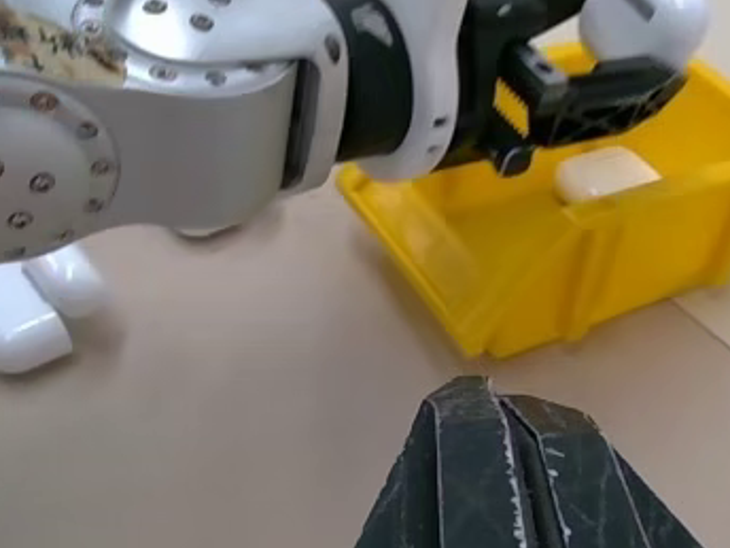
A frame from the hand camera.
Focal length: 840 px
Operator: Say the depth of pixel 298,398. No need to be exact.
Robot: 32 cm
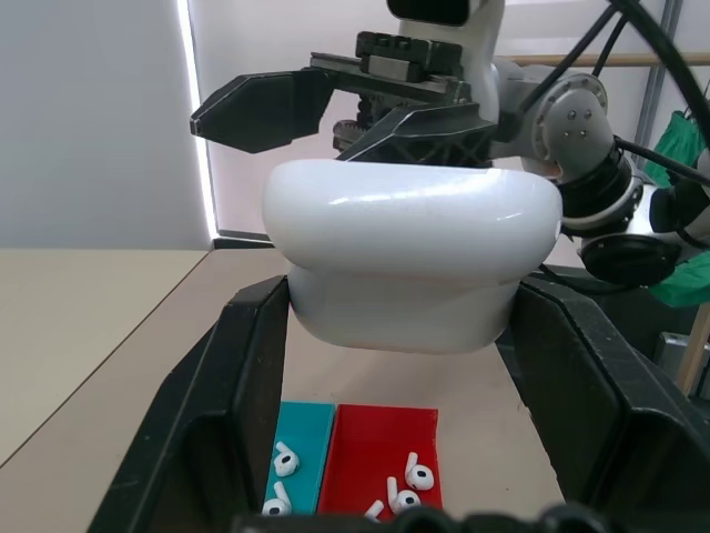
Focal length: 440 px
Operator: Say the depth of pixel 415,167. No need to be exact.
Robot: 8 cm
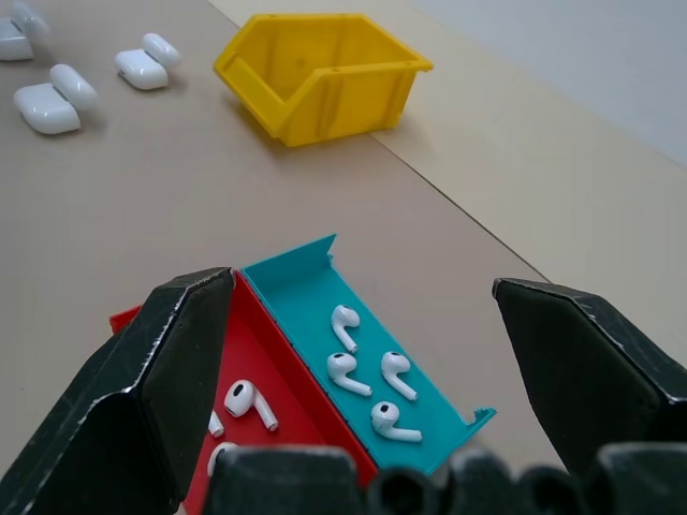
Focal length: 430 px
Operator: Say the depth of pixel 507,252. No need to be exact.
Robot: 35 cm
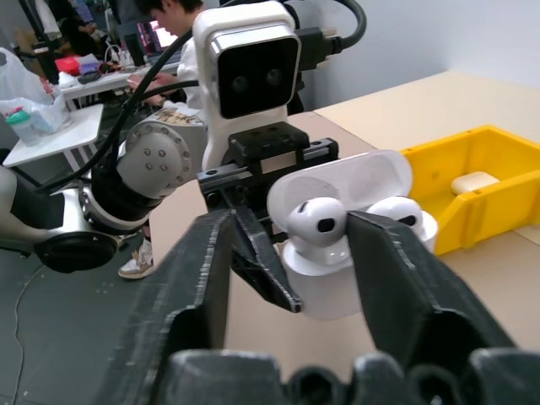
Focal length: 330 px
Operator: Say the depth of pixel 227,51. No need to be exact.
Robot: 14 cm
